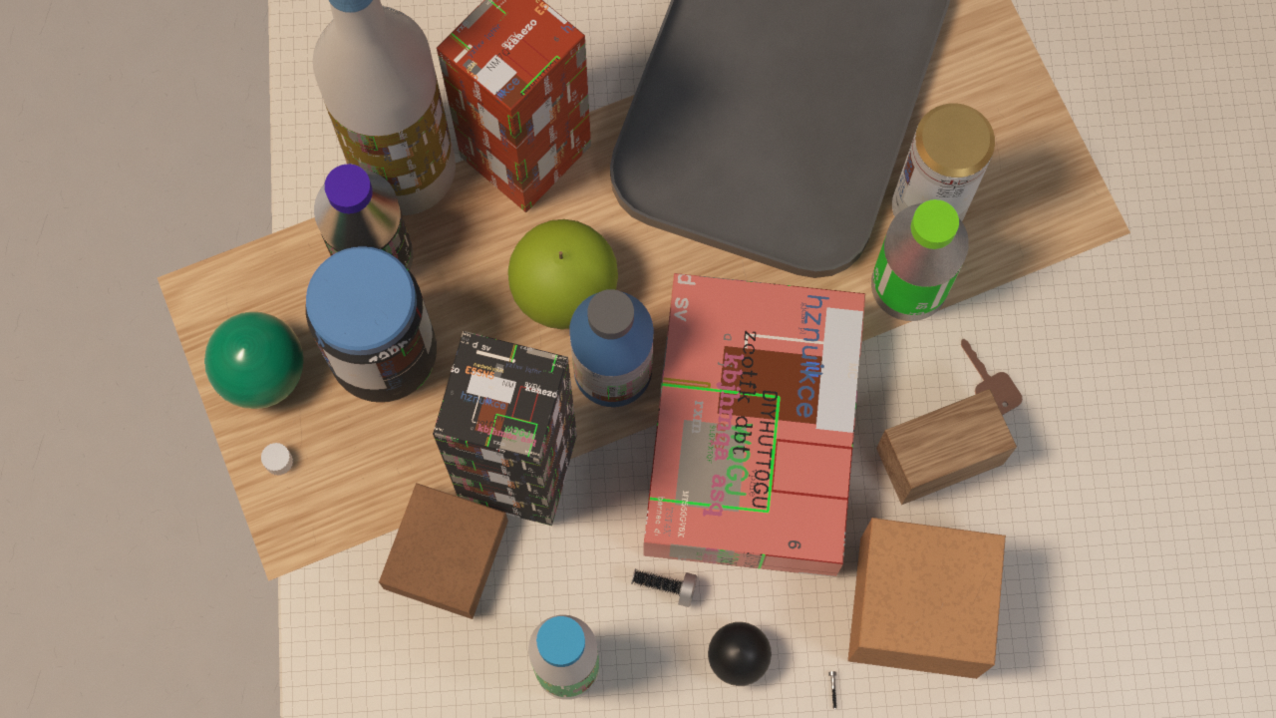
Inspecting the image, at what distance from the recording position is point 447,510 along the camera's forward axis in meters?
1.364

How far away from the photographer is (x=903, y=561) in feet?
4.300

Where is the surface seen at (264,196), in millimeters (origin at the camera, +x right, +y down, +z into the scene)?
(-455, -197, 2439)

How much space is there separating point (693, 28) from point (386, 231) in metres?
0.303

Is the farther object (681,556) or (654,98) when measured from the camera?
(654,98)

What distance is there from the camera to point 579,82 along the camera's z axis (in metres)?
1.347

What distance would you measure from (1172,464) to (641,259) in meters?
0.402

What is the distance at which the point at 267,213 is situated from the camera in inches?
95.79

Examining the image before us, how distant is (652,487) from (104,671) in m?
1.150

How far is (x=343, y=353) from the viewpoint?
4.300ft

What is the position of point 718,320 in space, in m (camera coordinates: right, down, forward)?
(0.055, -0.026, 1.379)

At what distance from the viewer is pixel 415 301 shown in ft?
4.293

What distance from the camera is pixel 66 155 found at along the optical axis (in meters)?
2.454

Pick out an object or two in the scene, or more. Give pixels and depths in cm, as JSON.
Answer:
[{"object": "ball", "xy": [253, 360], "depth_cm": 135.5}]

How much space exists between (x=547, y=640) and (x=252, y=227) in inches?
51.15

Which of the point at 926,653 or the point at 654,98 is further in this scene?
the point at 654,98

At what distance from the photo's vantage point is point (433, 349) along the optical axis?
1.399 m

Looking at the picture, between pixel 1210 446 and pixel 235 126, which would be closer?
pixel 1210 446
